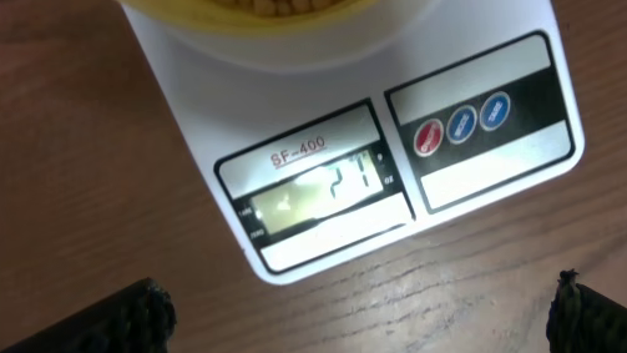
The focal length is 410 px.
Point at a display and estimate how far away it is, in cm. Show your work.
Location: (337, 185)
Endpoints: (257, 218), (375, 170)
Apparent size = sqrt((375 - 257)^2 + (218 - 170)^2) = 127 px
Actual size ≈ 5.2 cm
Distance = focal length * actual size / apparent size = 410 * 5.2 / 127 = 16.8 cm
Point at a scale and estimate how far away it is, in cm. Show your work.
Location: (408, 119)
Endpoints: (190, 150), (559, 34)
Apparent size = sqrt((559 - 190)^2 + (150 - 34)^2) = 387 px
Actual size ≈ 15.1 cm
Distance = focal length * actual size / apparent size = 410 * 15.1 / 387 = 16.0 cm
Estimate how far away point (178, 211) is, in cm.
18.3
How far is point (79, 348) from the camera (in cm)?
6.9
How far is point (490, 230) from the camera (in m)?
0.191
